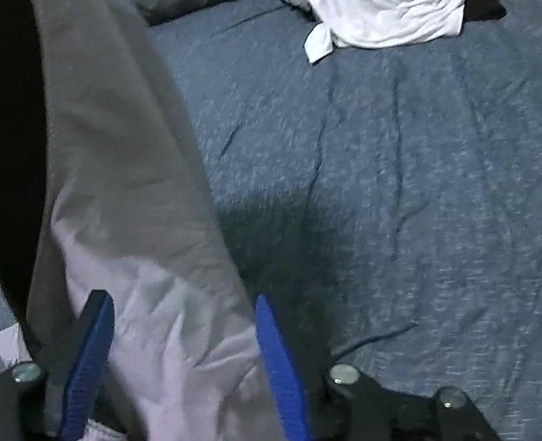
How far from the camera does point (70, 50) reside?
0.17 m

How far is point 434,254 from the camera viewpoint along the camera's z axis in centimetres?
36.9

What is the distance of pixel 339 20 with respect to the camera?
642 mm

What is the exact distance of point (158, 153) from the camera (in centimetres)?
19.7

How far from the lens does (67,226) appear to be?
0.571 ft

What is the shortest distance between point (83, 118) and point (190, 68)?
0.69 metres

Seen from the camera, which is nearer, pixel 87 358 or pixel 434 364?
pixel 87 358

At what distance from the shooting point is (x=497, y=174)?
1.279 ft

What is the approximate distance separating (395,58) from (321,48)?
0.14 metres

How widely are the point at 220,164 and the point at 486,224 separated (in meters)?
0.38

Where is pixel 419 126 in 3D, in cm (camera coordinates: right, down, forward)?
(20.4, -12.1, 47.7)

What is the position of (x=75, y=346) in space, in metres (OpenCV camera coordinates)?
(-0.047, 0.032, 0.083)

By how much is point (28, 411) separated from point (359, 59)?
665mm

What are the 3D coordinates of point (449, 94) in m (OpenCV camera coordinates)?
(0.265, -0.171, 0.487)

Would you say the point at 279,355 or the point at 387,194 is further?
the point at 387,194

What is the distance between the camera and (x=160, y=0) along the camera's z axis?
3.078 ft

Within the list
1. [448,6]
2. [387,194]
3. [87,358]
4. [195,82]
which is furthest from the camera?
[195,82]

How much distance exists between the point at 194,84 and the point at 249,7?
1.028 ft

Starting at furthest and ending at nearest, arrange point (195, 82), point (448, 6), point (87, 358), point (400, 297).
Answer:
point (195, 82)
point (448, 6)
point (400, 297)
point (87, 358)

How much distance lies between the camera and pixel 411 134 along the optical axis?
47.4cm

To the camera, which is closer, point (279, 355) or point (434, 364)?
point (279, 355)

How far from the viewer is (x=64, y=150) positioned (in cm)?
17.2

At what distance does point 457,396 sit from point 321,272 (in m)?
0.33
